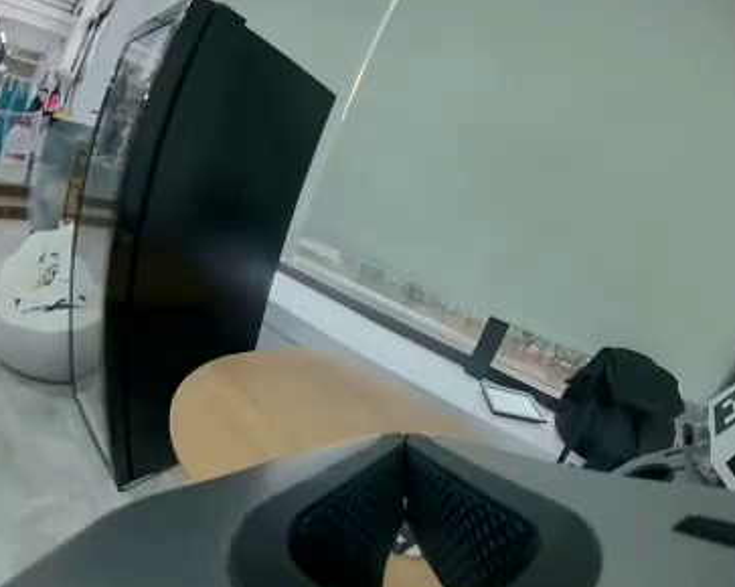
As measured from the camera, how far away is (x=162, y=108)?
40.2cm

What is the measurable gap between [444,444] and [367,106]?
125.2 centimetres

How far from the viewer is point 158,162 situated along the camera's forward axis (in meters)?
0.436

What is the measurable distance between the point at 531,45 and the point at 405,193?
0.717 m

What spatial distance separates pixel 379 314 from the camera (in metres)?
1.258

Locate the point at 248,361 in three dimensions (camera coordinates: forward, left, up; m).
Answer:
(0.599, 0.241, -0.136)

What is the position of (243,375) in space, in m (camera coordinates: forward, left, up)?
(0.548, 0.230, -0.151)

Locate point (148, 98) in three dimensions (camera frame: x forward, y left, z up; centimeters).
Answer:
(38.4, 34.8, 30.0)

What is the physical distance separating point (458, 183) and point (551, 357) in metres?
0.760

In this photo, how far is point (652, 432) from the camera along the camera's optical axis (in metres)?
0.629

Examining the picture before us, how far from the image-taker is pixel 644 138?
69.2 cm

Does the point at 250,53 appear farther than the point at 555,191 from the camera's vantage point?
No

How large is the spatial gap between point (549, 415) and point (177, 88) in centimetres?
131.0

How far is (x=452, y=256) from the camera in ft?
3.245

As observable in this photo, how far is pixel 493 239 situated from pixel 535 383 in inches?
22.89

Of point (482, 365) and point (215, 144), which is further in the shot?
point (482, 365)

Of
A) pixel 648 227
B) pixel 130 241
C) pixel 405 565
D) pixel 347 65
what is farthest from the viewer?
pixel 347 65

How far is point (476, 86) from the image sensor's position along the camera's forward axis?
35.68 inches

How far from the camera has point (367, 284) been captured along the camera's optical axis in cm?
137.3

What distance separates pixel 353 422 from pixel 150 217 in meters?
0.498

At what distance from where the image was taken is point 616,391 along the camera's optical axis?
69.6 centimetres

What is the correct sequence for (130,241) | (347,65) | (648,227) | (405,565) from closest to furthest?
(405,565), (130,241), (648,227), (347,65)

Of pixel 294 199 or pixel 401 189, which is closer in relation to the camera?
pixel 294 199
